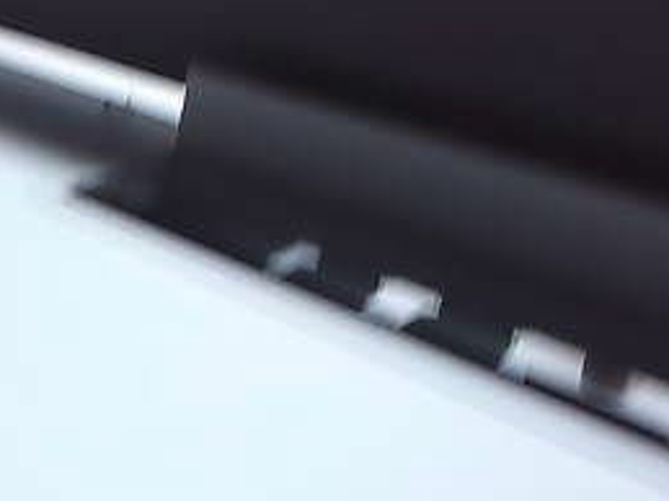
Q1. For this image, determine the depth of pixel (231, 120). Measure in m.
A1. around 0.638 m

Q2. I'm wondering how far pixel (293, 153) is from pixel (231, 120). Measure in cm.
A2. around 4.5 cm

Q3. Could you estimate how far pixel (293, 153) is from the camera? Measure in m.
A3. around 0.619 m

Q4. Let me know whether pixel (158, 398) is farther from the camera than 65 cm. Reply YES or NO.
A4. NO

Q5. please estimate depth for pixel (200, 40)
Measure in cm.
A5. around 68.0 cm

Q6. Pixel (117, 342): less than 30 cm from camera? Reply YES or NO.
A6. NO

